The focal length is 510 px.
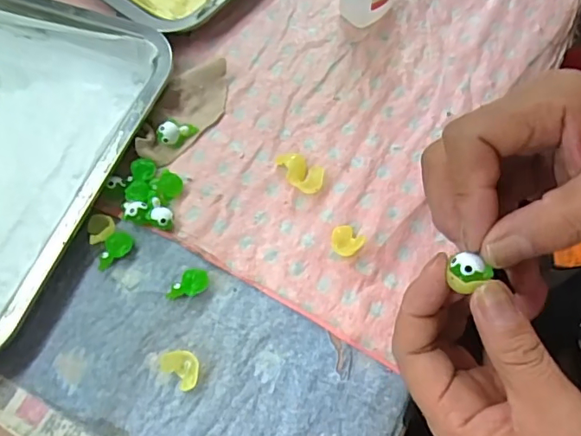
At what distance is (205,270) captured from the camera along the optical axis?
1.045ft

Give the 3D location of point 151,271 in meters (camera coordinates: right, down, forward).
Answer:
(-0.088, 0.034, 0.324)

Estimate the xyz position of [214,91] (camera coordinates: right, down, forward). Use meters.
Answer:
(-0.055, -0.093, 0.375)

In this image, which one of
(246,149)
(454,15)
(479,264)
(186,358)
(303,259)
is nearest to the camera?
(479,264)

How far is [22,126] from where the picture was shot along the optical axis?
1.204 ft

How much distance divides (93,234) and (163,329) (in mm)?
80

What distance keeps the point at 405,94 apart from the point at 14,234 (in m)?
0.283

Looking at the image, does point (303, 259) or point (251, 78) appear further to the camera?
point (251, 78)

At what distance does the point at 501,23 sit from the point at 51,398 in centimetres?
39.9

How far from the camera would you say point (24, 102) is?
1.237 ft

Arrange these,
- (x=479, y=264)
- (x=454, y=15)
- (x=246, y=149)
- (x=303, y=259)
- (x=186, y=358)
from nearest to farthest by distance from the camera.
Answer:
(x=479, y=264) < (x=186, y=358) < (x=303, y=259) < (x=246, y=149) < (x=454, y=15)

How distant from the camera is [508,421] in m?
0.221

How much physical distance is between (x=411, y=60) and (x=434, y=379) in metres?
0.242

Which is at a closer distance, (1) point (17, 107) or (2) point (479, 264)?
(2) point (479, 264)

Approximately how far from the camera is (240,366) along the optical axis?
29.5cm

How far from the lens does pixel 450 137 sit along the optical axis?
0.226 m

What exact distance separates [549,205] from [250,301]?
17.5 cm

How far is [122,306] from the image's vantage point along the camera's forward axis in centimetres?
31.6

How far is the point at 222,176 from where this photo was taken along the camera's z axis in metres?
0.349

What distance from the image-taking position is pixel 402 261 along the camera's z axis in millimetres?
324

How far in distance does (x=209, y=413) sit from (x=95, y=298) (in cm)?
10.1

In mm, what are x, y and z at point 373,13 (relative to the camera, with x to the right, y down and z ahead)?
(63, -155, 388)
